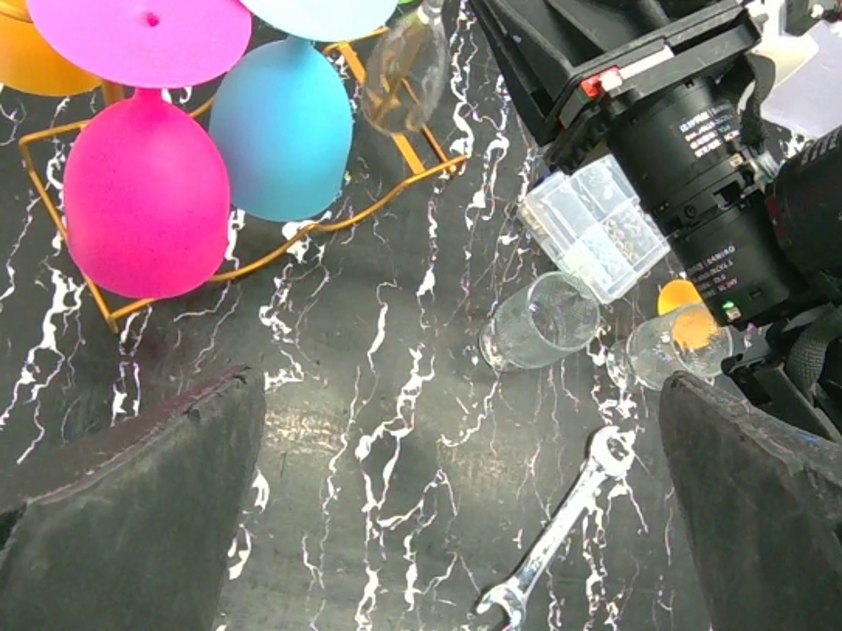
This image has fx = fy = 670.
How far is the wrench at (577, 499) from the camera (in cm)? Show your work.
Actual size ≈ 20.4 cm
Edges: (502, 610), (624, 432)
Size in pixels = √((624 - 502)² + (610 - 432)²) = 216 px
Distance from the camera = focal length × actual size / size in pixels = 670 × 20.4 / 216 = 63.3 cm
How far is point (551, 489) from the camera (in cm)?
61.7
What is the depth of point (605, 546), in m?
0.620
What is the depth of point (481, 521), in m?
0.584
